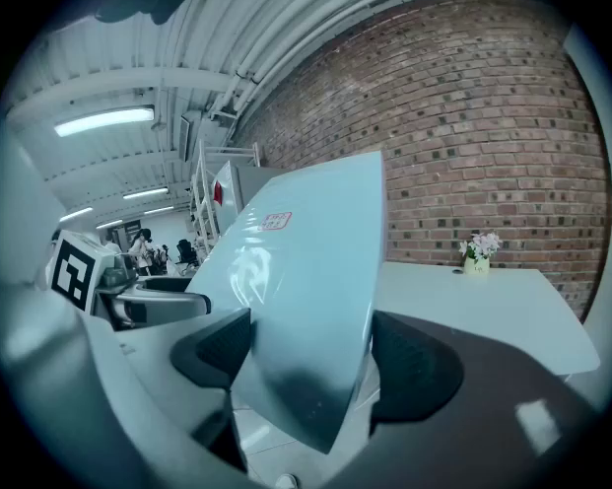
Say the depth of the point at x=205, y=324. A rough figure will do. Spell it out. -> Six centimetres
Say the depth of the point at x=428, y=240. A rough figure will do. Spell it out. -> Sixty-seven centimetres
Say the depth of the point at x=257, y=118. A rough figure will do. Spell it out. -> One hundred forty centimetres
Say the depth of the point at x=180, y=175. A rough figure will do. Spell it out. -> Three hundred eight centimetres
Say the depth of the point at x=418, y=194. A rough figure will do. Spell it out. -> Sixty-five centimetres
